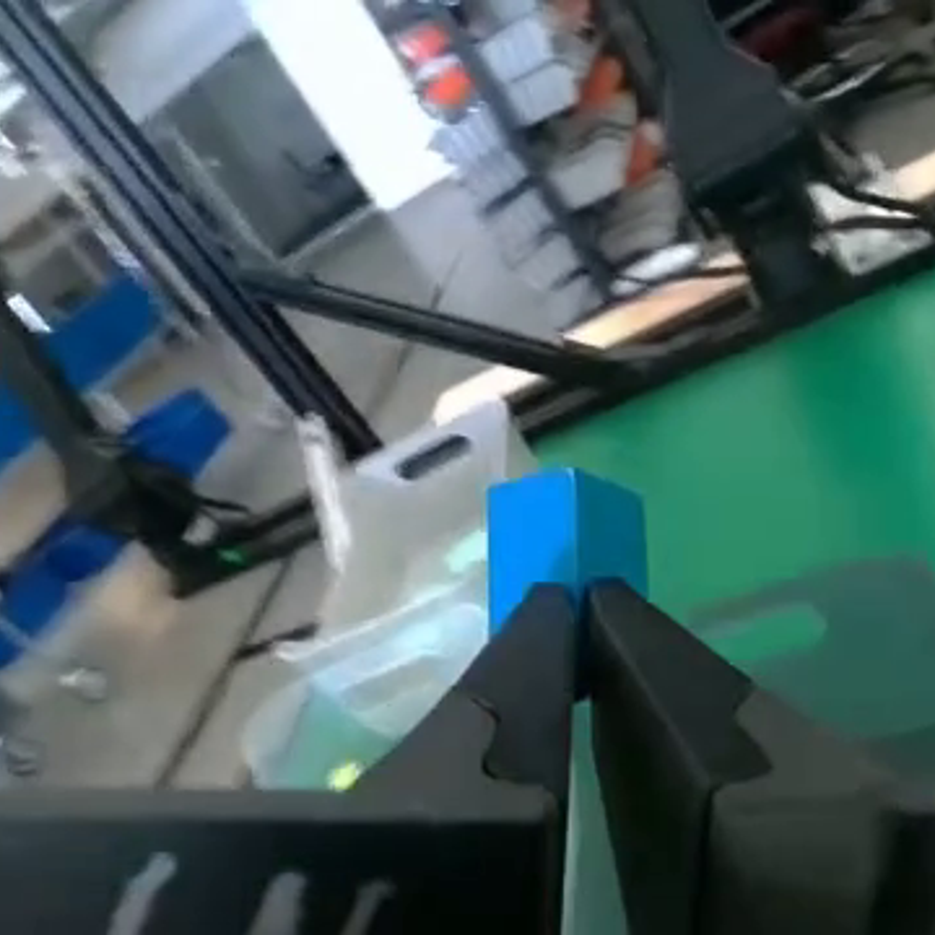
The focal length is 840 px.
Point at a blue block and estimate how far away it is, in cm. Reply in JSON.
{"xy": [564, 518], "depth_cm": 10.7}
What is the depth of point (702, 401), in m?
0.547
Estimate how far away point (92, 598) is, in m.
3.382
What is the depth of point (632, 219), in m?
2.739
